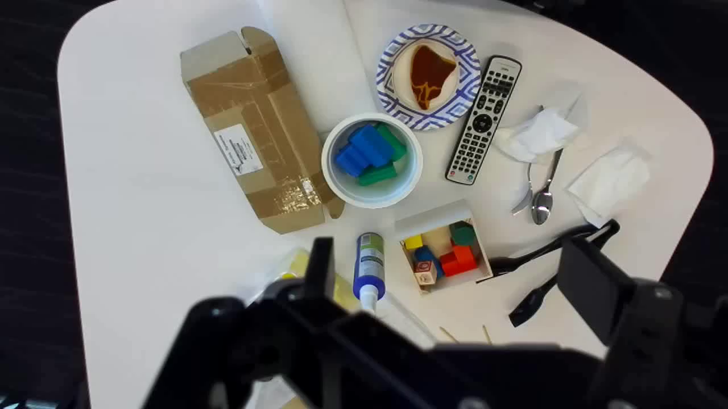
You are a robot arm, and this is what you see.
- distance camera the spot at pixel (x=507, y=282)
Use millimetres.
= 812
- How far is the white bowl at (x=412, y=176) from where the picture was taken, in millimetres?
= 657
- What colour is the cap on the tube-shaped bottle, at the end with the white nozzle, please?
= The cap is blue.
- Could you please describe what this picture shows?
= A robot gripper is above a white table holding assorted items, including a cardboard box, a bowl, a plate, a remote control, utensils and small colourful blocks.
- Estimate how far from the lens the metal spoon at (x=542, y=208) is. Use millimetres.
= 715
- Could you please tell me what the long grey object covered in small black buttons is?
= It is a remote control.
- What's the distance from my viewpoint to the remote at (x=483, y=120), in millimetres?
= 648
